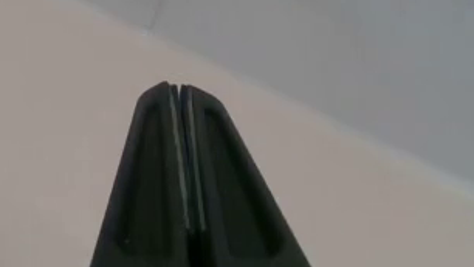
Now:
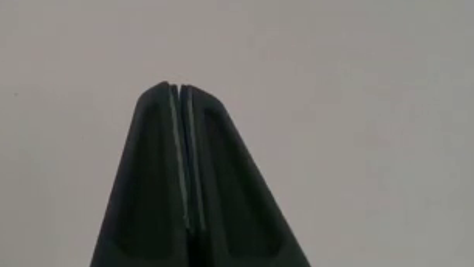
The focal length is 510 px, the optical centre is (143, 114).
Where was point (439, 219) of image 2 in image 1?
out of view
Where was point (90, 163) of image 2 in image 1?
out of view
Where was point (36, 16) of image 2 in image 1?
[78, 150]
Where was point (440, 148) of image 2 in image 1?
out of view
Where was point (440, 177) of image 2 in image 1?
out of view
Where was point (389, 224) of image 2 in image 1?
out of view
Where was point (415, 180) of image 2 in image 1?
out of view
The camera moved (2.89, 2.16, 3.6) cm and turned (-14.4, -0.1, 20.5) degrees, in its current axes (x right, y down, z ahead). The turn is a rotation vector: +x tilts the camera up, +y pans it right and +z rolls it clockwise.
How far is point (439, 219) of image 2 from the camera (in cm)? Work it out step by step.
In image 1: out of view, so can't triangulate
Depth by eye ≈ 33.1 cm
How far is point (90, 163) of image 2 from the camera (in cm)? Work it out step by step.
In image 1: out of view, so can't triangulate
Depth by eye ≈ 36.0 cm
